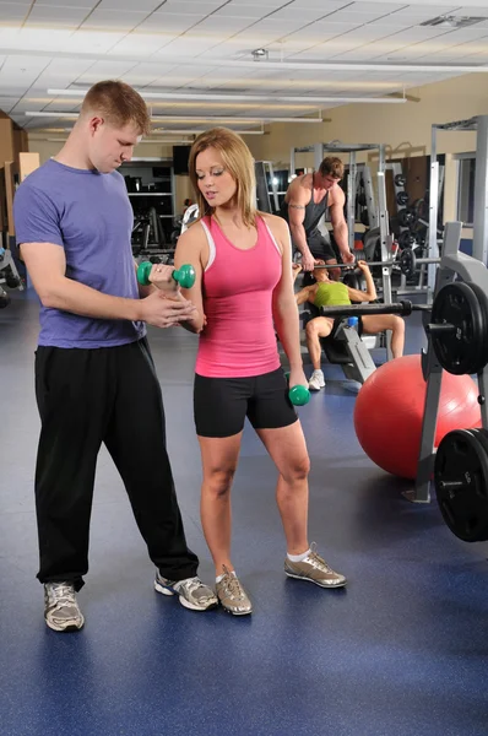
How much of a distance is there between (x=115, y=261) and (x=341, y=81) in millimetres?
8265

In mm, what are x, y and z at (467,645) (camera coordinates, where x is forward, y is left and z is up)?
(1670, -471, -585)

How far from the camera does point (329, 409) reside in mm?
3662

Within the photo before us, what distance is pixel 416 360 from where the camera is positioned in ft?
8.88

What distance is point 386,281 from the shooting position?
4789mm

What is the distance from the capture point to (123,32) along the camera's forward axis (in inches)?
252

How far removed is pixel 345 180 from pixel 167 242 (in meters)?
4.41

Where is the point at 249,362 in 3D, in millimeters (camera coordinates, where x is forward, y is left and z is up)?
(1696, -12, 12)

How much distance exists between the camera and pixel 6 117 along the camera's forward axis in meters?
12.1

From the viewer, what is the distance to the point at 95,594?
191 cm

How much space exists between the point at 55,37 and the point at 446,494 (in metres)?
6.00

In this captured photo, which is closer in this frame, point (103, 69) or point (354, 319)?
point (354, 319)

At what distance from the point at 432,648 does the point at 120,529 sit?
0.98 m

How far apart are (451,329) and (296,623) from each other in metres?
0.76

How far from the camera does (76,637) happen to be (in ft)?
5.62

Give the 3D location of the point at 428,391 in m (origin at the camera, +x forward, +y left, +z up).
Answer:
(2.36, -0.55, -0.07)

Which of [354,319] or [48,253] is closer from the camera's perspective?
[48,253]

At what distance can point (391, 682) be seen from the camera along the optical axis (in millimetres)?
1538

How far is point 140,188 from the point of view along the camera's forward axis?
14.0 m

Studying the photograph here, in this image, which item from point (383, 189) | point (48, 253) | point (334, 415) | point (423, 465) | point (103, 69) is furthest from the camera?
point (103, 69)

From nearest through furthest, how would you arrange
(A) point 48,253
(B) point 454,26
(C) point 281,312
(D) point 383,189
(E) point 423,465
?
1. (A) point 48,253
2. (C) point 281,312
3. (E) point 423,465
4. (D) point 383,189
5. (B) point 454,26

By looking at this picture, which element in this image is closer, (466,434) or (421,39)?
(466,434)

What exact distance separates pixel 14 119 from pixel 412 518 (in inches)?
477
